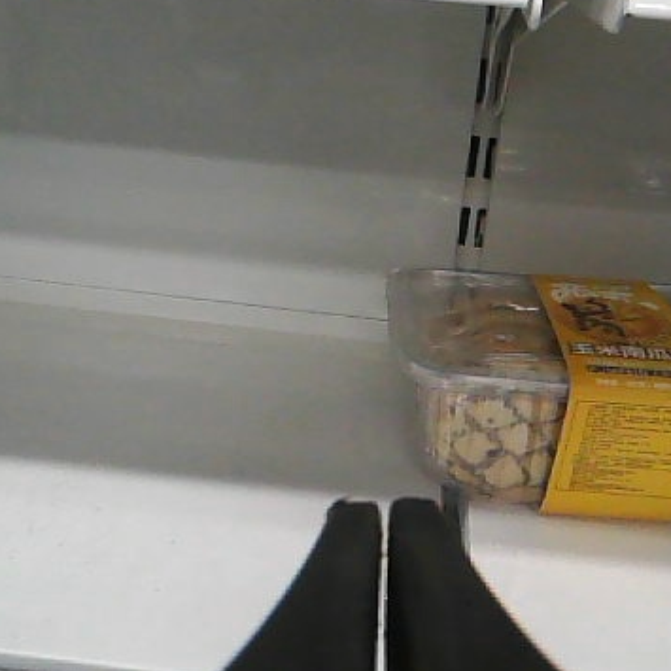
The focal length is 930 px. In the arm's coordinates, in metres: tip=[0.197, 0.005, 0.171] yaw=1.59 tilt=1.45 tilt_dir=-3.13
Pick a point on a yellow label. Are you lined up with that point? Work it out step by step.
Yellow label: at (611, 394)
Going straight down, the gripper lands: below the picture
Error right in the picture ≈ 0.126 m
Error up in the picture ≈ 0.292 m
Picture right, in the arm's axes = (cos(yaw), sin(yaw)) = (cos(1.59), sin(1.59)) = (-0.019, 1.000)
Picture up, in the arm's axes = (-sin(yaw), cos(yaw)) = (-1.000, -0.019)
Move = error right × picture right + error up × picture up = 0.126 × (-0.019, 1.000) + 0.292 × (-1.000, -0.019) = (-0.294, 0.120) m
New position = tip + move = (0.197, 0.005) + (-0.294, 0.120) = (-0.097, 0.125) m
Length of the move = √((-0.294)² + 0.120²) = 0.318 m
Lined up (within 0.02 m)? 0.318 ≥ 0.02, so no
